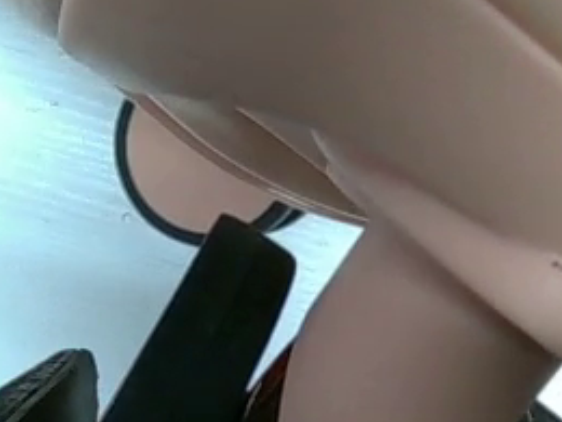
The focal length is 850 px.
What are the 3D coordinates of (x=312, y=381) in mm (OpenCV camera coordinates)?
(4, 19, 95)

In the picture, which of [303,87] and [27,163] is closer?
[303,87]

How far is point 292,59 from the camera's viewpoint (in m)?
0.073

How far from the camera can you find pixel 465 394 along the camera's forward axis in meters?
0.091

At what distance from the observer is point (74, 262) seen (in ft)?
0.952

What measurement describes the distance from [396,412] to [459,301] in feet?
0.048

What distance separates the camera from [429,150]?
7.4 cm

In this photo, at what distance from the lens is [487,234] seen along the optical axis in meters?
0.077

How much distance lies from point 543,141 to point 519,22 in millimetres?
10

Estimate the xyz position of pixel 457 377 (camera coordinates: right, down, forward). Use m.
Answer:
(0.019, 0.018, 0.090)

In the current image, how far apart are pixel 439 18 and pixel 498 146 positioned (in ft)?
0.039

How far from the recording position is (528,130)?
0.233 feet

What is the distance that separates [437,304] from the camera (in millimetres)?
87

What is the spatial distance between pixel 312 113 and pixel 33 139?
0.220 meters

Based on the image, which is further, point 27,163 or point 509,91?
point 27,163

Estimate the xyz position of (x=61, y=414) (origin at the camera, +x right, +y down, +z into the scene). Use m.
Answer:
(-0.033, 0.031, 0.128)

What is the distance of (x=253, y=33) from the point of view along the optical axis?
73 millimetres

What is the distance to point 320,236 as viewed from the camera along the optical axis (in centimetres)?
28.9

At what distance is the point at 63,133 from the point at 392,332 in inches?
8.22
